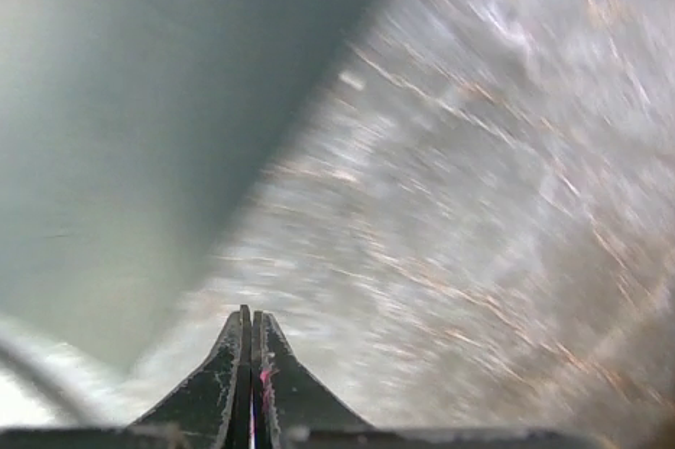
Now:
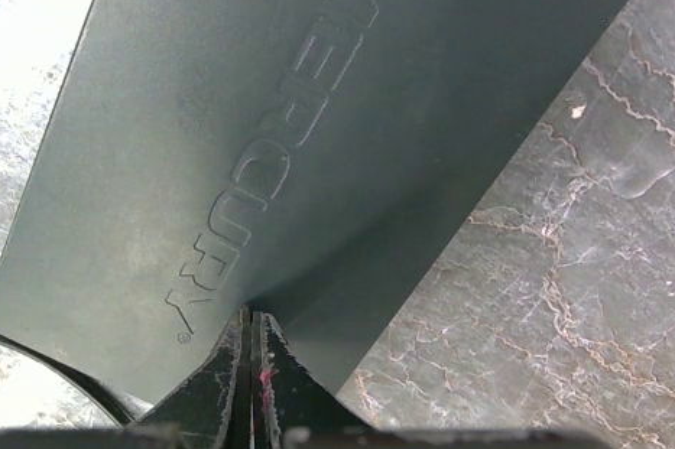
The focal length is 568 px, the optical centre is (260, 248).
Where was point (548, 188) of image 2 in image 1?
[340, 139]
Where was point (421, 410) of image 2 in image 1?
hidden
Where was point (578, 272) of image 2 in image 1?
[381, 207]
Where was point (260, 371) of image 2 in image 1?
on the gripper
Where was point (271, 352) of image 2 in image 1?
on the gripper
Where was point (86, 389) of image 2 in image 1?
out of view
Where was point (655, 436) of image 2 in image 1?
[462, 336]
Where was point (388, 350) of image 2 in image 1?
[240, 286]
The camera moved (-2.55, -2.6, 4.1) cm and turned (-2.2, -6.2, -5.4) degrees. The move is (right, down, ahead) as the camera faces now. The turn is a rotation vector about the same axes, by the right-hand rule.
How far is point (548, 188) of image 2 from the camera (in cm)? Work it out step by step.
In image 1: (340, 139)
Lens distortion: small
Without the rotation = (340, 139) rotated by (2.2, 6.2, 5.4) degrees = (416, 125)
Parallax in x = 416 - 548 = -132 px
Pixels from centre = 416 - 260 = 156 px
Depth = (focal length * move right - pixels from centre * move ahead) / parallax = (568 * (-2.55) - 156 * 4.1) / (-132) = (-1448.4 - 639.6) / (-132) = -2088 / (-132) = 15.8 cm
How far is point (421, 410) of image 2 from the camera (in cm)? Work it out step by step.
In image 1: hidden, so can't triangulate
Depth by eye ~ 19.1 cm
